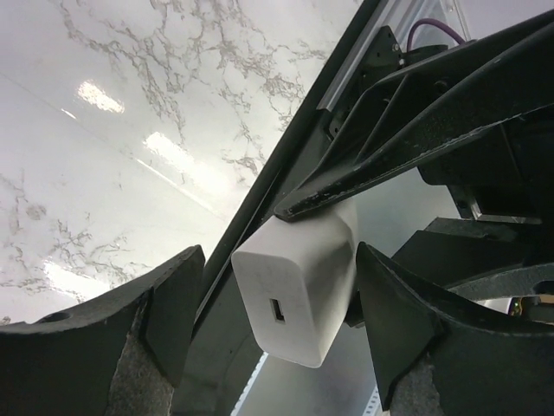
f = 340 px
How far apart are the surface at [478, 13] and the surface at [330, 260] in real space, point to point?
0.739 m

How far is the surface at [396, 273] from the surface at [224, 304]?
0.331 m

The surface at [330, 260] and the surface at [396, 273]: which of them is farther from the lens?
The surface at [330, 260]

How far from the camera would you say the surface at [473, 255] is?
0.142 m

What distance separates the surface at [478, 13] from the camera?
0.642 m

Let me check the distance from the surface at [22, 171] to the surface at [352, 294].
0.268 m

does the surface at [224, 304] sit further than 0.2 m away from the lens
Yes

